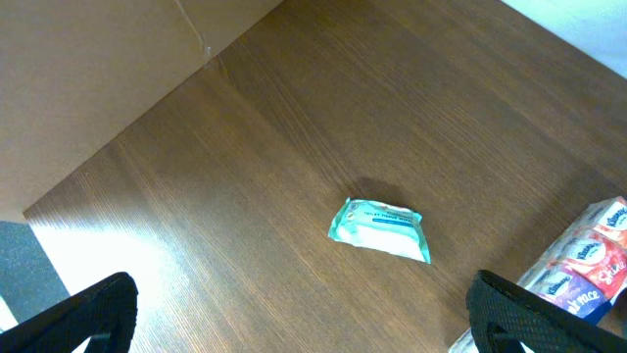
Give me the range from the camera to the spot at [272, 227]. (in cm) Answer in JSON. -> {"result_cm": 45.1}
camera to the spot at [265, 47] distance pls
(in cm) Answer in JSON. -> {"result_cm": 54.3}
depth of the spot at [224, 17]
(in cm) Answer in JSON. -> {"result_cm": 50.1}
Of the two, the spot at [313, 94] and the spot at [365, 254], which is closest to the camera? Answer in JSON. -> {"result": "spot at [365, 254]"}
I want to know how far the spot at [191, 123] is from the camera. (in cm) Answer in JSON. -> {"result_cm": 51.4}
